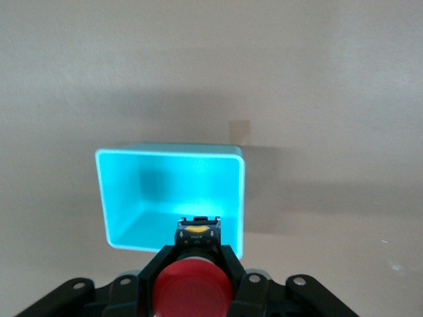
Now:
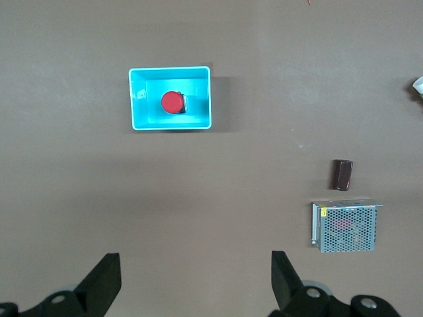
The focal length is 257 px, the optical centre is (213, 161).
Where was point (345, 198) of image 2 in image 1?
out of view
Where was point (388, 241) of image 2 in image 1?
out of view
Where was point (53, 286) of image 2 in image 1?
out of view
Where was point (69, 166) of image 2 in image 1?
[36, 252]
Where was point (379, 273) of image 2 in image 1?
out of view
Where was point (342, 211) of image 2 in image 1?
out of view
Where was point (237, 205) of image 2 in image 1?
out of view
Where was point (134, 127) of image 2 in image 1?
[110, 243]
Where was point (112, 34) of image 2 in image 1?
[79, 66]
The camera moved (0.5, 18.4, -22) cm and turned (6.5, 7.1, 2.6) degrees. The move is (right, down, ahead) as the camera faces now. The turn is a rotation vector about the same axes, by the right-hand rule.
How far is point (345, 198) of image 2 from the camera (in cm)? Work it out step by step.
Match in image 1: out of view, so can't triangulate
Depth by eye: about 54.8 cm
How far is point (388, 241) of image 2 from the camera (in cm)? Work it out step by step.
Match in image 1: out of view, so can't triangulate
Depth by eye: about 56.1 cm
